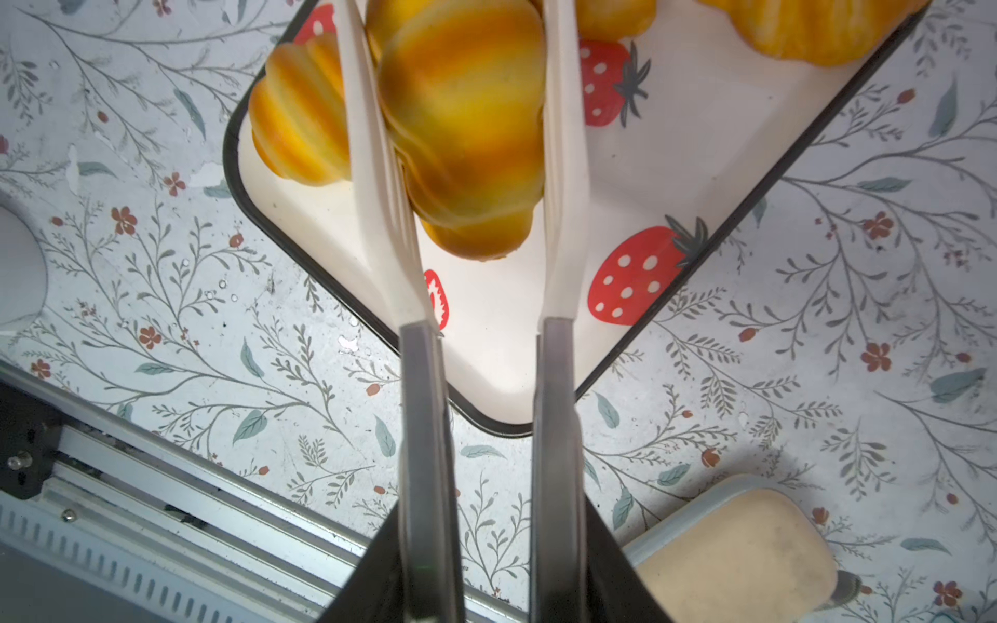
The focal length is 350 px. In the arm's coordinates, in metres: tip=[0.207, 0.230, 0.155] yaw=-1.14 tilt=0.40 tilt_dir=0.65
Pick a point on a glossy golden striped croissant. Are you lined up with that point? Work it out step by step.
Glossy golden striped croissant: pixel (463, 124)
Where the gripper would land: (515, 371)
Offset right in the picture ≈ -0.010 m
Offset up in the picture ≈ 0.095 m
Picture right, in the arm's axes = (cos(yaw), sin(yaw)) = (cos(-1.14), sin(-1.14)) = (0.418, -0.909)
Picture up, in the arm's axes = (-sin(yaw), cos(yaw)) = (0.909, 0.418)
Move = offset right · picture right + offset up · picture up = -0.010 · (0.418, -0.909) + 0.095 · (0.909, 0.418) = (0.082, 0.049) m
Target = tip + move = (0.207, 0.230) + (0.082, 0.049) = (0.289, 0.279) m
Distance to move = √(0.082² + 0.049²) = 0.096 m
Lined up (within 0.02 m)? 0.096 ≥ 0.02, so no
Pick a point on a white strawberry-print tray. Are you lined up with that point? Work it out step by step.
White strawberry-print tray: pixel (701, 151)
Where the gripper would land: (515, 371)
Offset right in the picture ≈ 0.110 m
Offset up in the picture ≈ 0.129 m
Picture right, in the arm's axes = (cos(yaw), sin(yaw)) = (cos(-1.14), sin(-1.14)) = (0.418, -0.909)
Picture up, in the arm's axes = (-sin(yaw), cos(yaw)) = (0.909, 0.418)
Move = offset right · picture right + offset up · picture up = 0.110 · (0.418, -0.909) + 0.129 · (0.909, 0.418) = (0.163, -0.046) m
Target = tip + move = (0.207, 0.230) + (0.163, -0.046) = (0.370, 0.184) m
Distance to move = √(0.163² + (-0.046)²) = 0.169 m
Lined up (within 0.02 m)? 0.169 ≥ 0.02, so no
